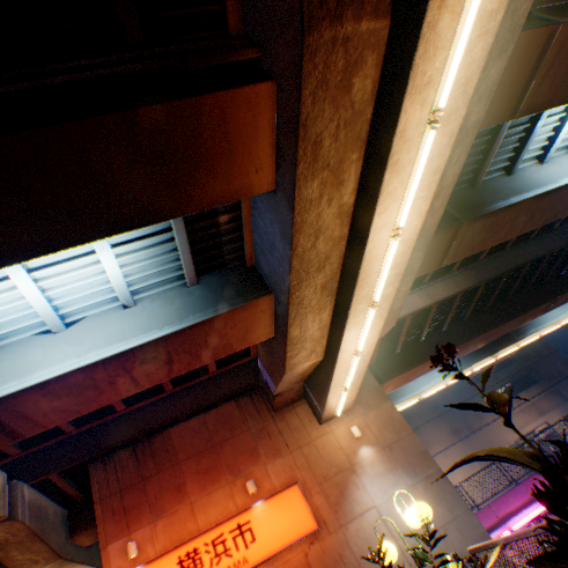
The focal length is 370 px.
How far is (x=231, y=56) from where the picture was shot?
233 inches

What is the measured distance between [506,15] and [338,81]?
10.6ft

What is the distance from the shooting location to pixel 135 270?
9361 mm

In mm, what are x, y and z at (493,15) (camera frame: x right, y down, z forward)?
(2969, -3830, 5436)

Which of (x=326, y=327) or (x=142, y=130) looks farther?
(x=326, y=327)

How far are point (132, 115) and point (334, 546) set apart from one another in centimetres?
1418

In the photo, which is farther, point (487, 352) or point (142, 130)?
point (487, 352)

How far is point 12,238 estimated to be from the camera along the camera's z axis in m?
5.72

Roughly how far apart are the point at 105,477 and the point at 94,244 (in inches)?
414

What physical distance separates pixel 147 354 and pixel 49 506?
1066cm

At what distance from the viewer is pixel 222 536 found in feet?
41.4

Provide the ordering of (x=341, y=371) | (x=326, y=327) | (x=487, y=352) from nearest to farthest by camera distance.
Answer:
(x=326, y=327), (x=341, y=371), (x=487, y=352)

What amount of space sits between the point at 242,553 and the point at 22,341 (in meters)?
9.75

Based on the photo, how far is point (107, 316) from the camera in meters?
9.45

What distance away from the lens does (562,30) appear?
8.44m

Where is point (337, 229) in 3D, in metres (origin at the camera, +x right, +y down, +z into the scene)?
(1.14, -1.19, 8.12)

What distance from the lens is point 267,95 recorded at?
616 centimetres

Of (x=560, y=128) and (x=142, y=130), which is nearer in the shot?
(x=142, y=130)

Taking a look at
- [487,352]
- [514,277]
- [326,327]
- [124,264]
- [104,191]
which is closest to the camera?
[104,191]

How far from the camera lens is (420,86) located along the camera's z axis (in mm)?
5685

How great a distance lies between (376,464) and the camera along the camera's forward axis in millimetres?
14547

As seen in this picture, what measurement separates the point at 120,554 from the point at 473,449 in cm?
3780

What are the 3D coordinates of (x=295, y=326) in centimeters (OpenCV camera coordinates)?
(29, 117, 1020)
